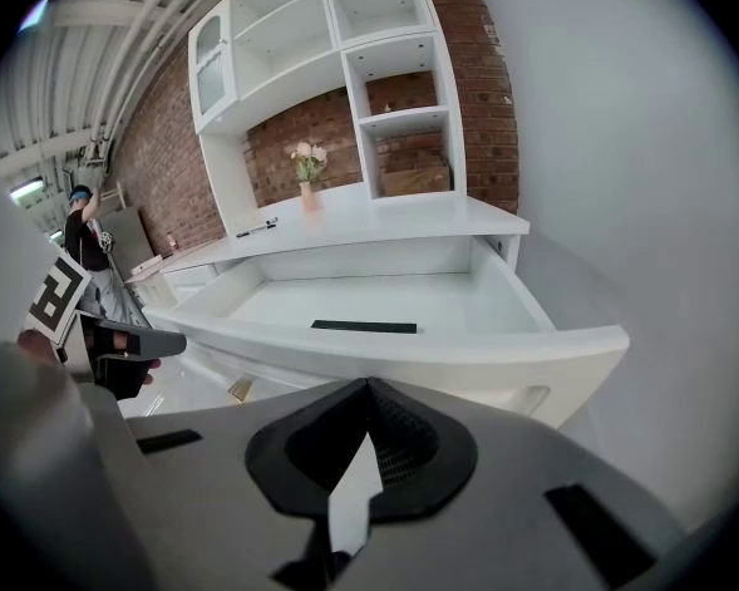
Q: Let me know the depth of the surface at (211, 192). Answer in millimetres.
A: About 970 mm
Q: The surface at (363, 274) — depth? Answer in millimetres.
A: About 408 mm
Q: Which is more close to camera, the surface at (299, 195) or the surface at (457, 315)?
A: The surface at (457, 315)
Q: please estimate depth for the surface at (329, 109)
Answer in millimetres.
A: About 613 mm
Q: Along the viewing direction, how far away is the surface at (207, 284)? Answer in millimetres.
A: About 345 mm
